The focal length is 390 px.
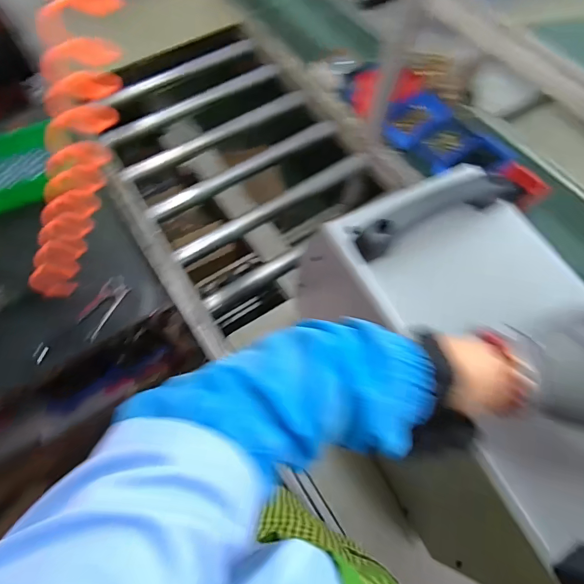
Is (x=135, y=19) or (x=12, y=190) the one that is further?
(x=135, y=19)

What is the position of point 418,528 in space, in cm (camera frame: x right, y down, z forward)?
(19.8, 37.5, 63.9)

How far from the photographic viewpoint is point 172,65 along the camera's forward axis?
3.812 ft

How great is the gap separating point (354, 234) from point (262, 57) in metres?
1.070

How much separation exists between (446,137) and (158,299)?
34.08 inches

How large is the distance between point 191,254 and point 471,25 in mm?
726

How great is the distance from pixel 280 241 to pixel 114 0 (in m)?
1.145

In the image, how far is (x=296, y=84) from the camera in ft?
4.012

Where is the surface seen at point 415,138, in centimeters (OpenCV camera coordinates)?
(33.0, -41.6, 104.9)

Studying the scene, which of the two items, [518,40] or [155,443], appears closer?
[155,443]

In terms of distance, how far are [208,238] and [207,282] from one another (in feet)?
0.823

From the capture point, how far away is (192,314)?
2.760ft

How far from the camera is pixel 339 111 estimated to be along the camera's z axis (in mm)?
1098

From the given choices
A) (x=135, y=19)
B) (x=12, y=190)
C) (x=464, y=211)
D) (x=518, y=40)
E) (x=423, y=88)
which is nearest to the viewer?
(x=464, y=211)

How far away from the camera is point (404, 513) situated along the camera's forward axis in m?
0.668

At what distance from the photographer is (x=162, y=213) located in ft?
3.068

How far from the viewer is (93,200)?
671 mm

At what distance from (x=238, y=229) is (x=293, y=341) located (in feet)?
2.356

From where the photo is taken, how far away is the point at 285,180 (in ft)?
4.406

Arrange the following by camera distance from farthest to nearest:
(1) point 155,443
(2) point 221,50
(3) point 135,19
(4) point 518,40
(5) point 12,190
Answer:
(3) point 135,19, (2) point 221,50, (5) point 12,190, (4) point 518,40, (1) point 155,443

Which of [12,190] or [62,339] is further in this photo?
[12,190]

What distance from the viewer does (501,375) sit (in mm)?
289

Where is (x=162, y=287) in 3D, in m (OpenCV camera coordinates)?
(-0.307, -0.011, 0.897)
